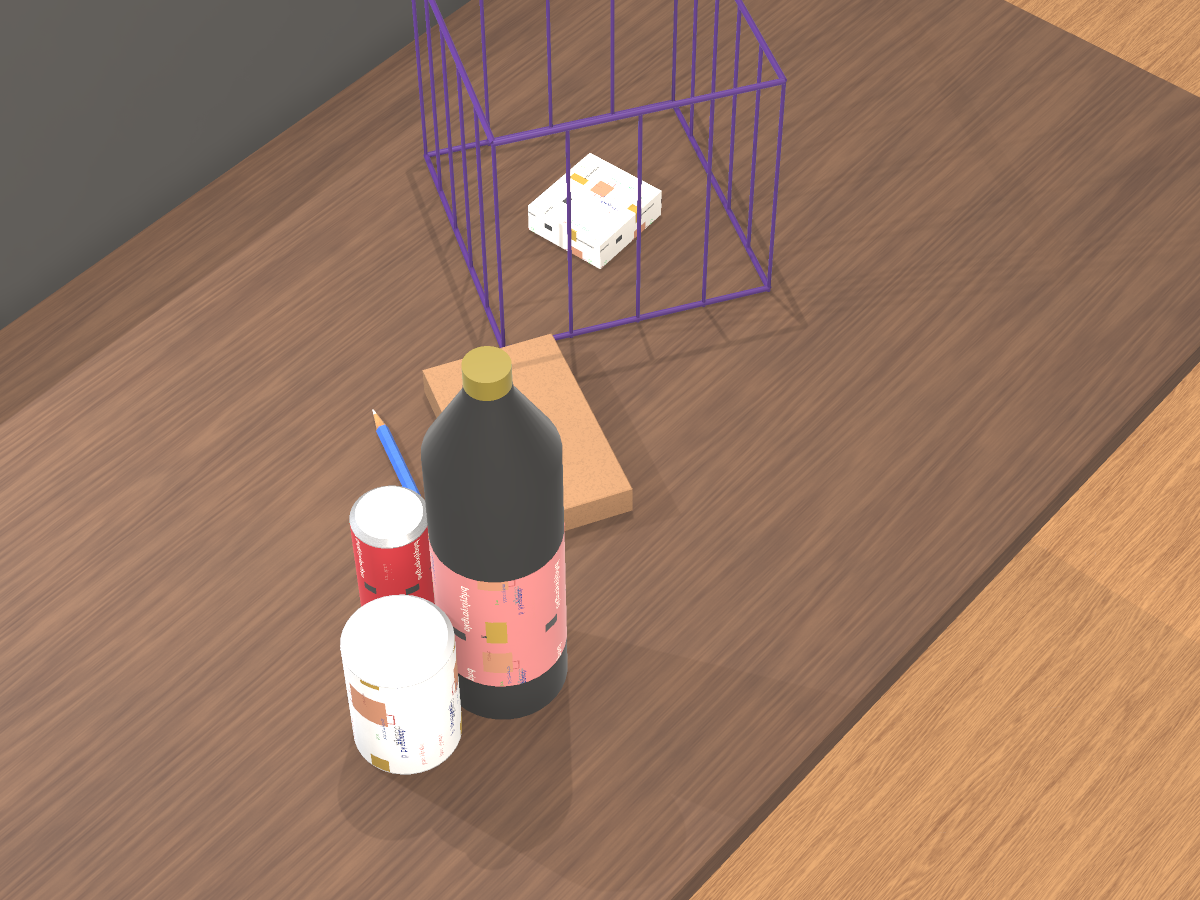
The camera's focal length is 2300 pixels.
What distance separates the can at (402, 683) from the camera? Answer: It's 4.8ft away.
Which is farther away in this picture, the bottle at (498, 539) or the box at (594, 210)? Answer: The box is the farther one.
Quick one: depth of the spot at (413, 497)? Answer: Its depth is about 5.0ft.
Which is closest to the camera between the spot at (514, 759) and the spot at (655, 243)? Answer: Going with the spot at (514, 759).
